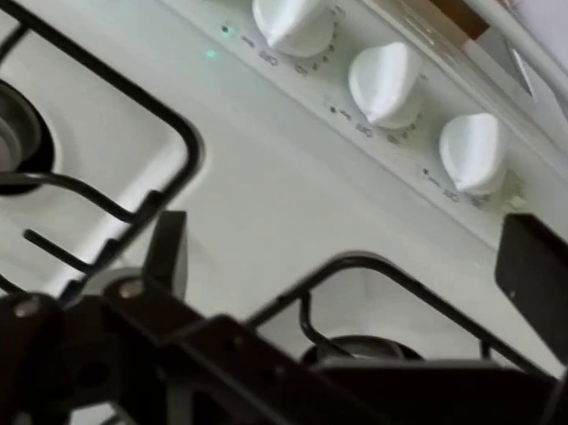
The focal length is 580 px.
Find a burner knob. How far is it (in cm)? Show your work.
Pixel: (386, 67)
Edges: (349, 82), (418, 87)
Apparent size = sqrt((418 - 349)**2 + (87 - 82)**2) = 69 px
Actual size ~ 3.8 cm
Distance from the camera = focal length * actual size / apparent size = 580 * 3.8 / 69 = 31.9 cm
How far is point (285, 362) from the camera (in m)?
0.087
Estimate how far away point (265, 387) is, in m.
0.082
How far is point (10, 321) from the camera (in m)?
0.103
